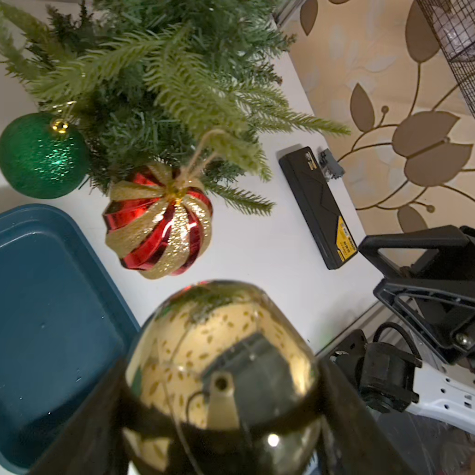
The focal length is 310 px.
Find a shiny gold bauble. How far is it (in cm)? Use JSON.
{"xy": [221, 367], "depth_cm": 7.0}
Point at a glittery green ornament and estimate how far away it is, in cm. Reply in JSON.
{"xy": [42, 148], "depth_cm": 20.2}
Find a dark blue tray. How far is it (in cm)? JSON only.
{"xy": [24, 321], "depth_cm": 37.7}
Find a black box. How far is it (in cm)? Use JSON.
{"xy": [306, 181], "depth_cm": 66.1}
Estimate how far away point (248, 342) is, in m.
0.073
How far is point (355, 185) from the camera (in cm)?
81.3
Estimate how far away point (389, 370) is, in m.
0.465
